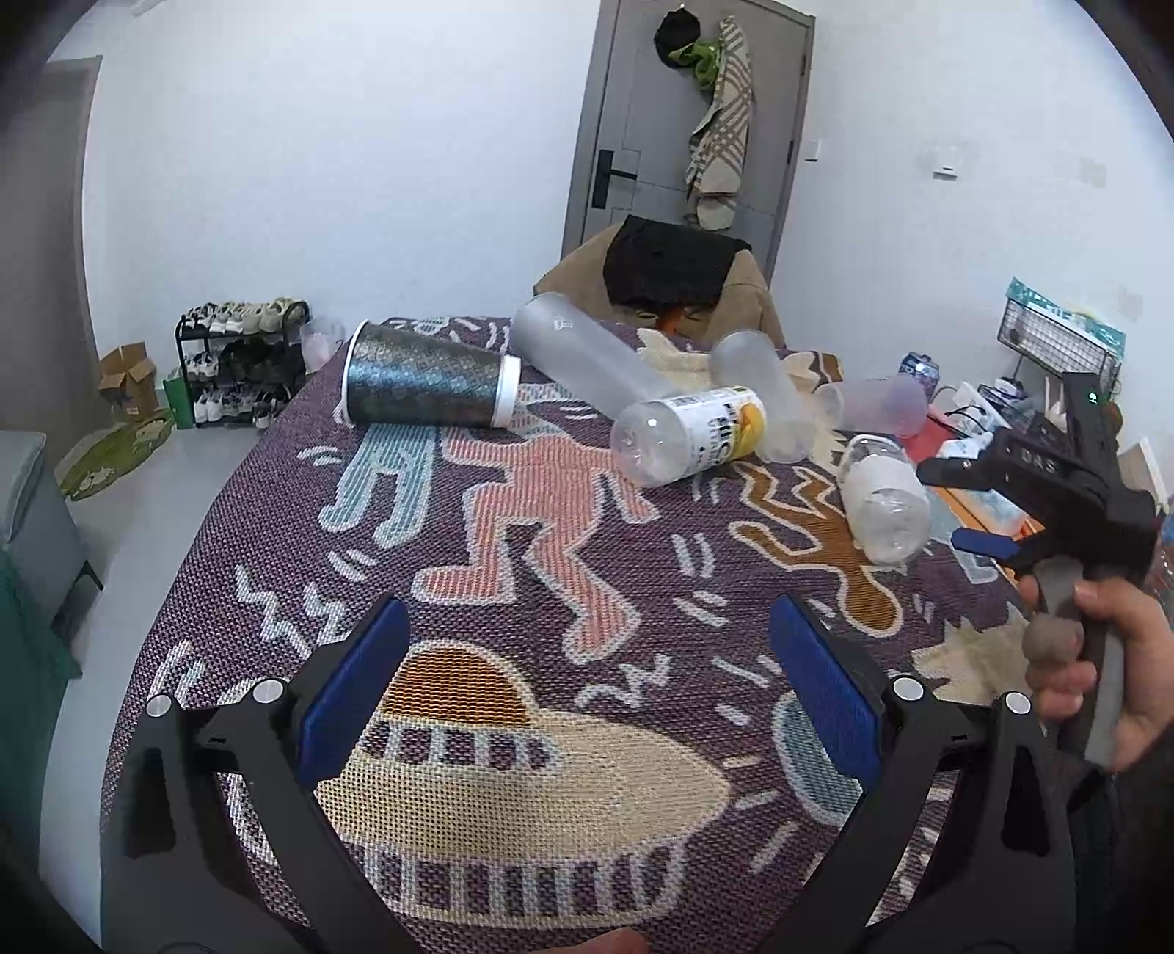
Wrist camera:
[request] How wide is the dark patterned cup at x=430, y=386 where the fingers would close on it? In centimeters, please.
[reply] 7.0 centimeters.
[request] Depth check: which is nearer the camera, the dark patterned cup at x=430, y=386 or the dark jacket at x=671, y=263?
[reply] The dark patterned cup.
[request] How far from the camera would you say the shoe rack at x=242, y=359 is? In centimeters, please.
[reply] 142.6 centimeters.
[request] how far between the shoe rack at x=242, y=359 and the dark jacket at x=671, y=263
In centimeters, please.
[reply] 168.9 centimeters.
